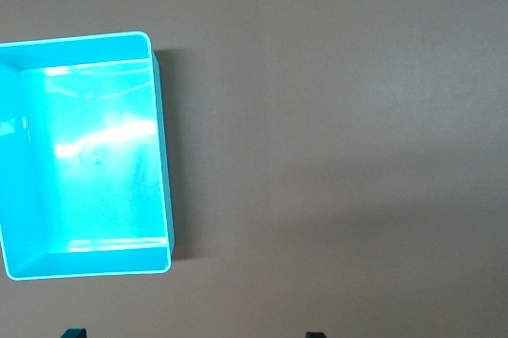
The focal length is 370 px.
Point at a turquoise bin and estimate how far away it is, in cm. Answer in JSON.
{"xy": [69, 108], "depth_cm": 58.1}
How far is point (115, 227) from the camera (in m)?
0.613
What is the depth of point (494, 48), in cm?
55.0
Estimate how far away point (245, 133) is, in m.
0.581
